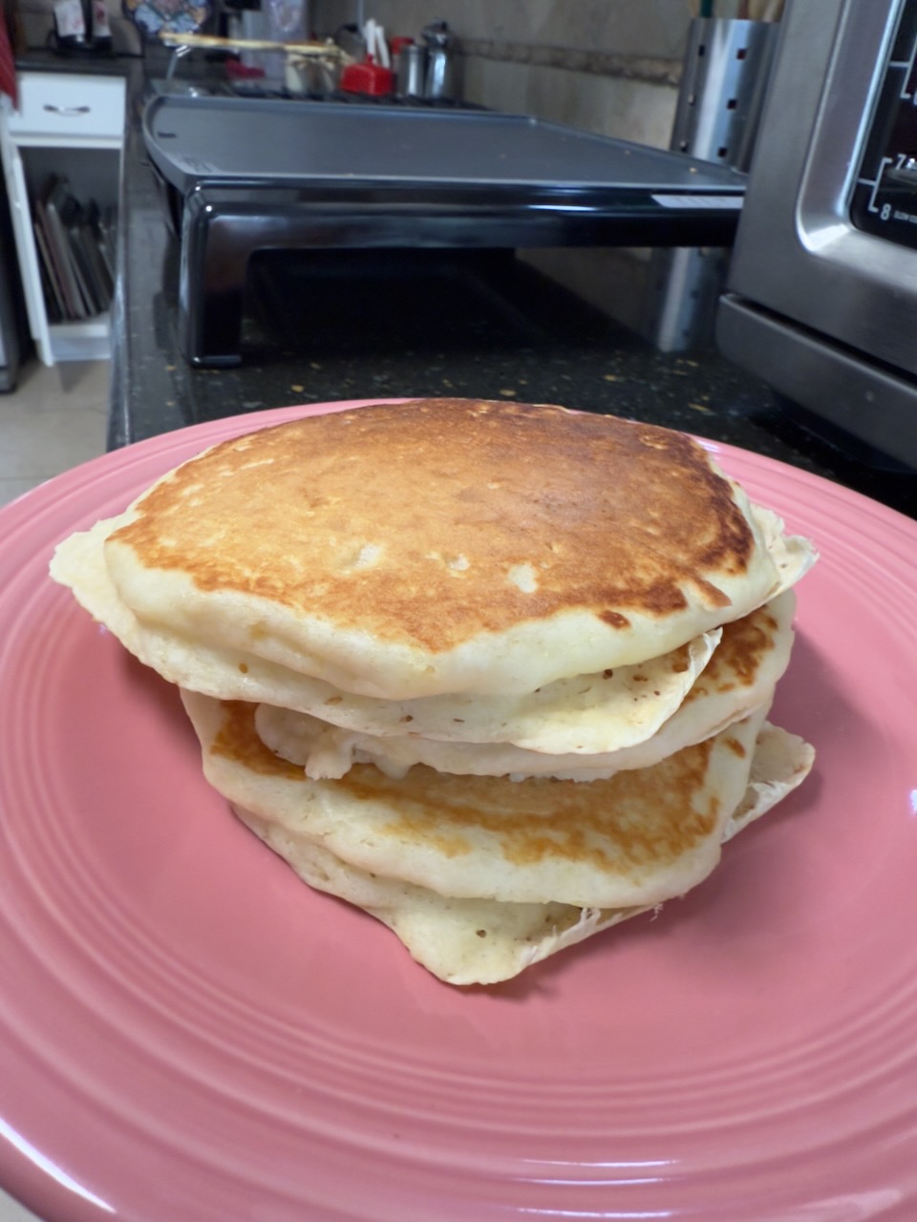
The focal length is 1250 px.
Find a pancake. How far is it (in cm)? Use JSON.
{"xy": [424, 553], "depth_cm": 25.8}
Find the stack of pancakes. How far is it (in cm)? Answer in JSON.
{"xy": [467, 663], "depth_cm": 24.5}
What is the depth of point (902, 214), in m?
0.319
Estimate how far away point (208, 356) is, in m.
0.371
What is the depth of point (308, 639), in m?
0.247
